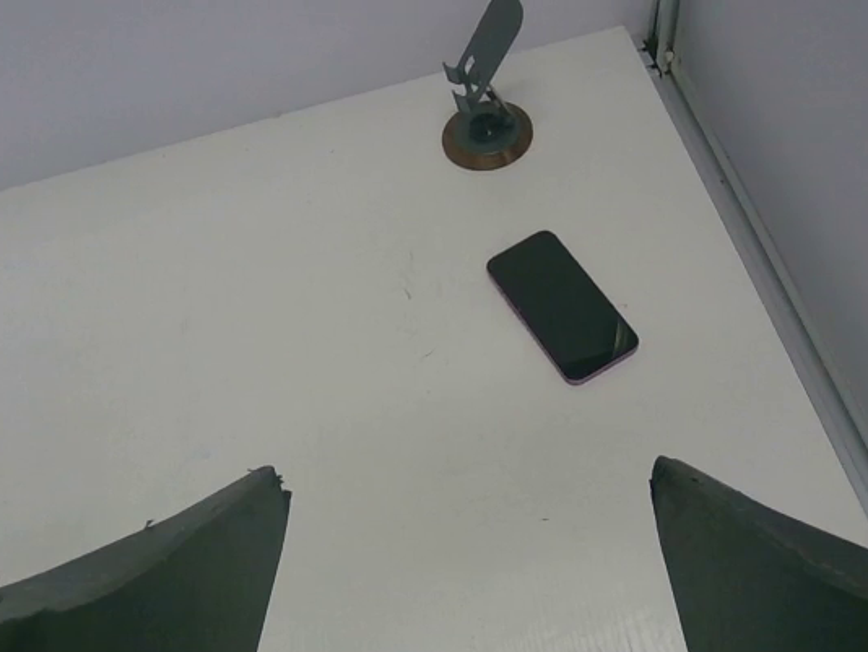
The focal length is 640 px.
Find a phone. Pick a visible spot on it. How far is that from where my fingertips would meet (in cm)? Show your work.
Where the fingertips would meet: at (467, 473), depth ≈ 14.9 cm
Phone: at (571, 317), depth ≈ 53.5 cm
Ahead = object depth - fingertip depth = 53.5 - 14.9 = 38.6 cm
Right of the fingertips ≈ 8.4 cm
Down from the fingertips ≈ -8.6 cm
Straight-line distance = √(ahead² + right² + down²) = √(38.6² + 8.4² + (-8.6)²) = 40.4 cm
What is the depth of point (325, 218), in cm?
63.1
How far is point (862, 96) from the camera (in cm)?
41.6
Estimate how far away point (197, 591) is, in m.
0.10
